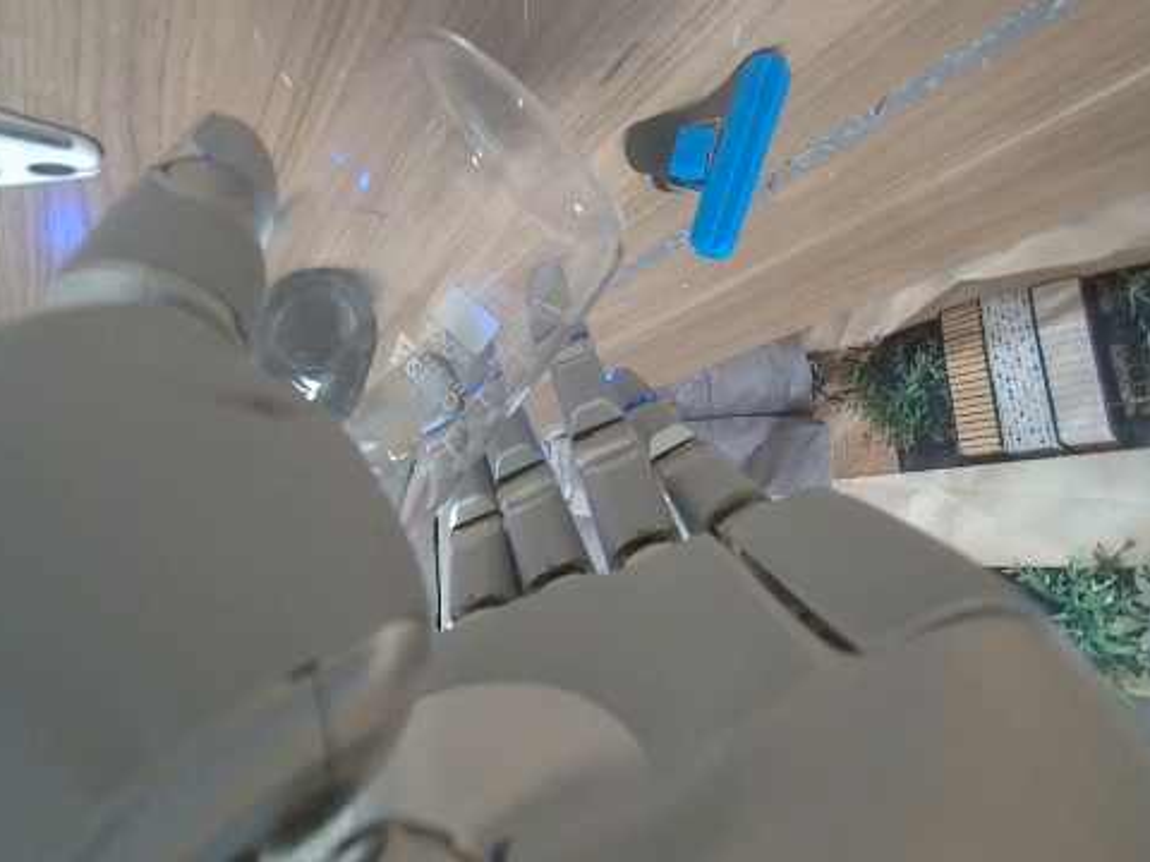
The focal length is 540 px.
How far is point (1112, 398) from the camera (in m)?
0.380
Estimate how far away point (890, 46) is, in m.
0.234
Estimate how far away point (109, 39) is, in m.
0.186
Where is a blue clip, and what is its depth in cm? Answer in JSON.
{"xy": [717, 159], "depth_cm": 23.4}
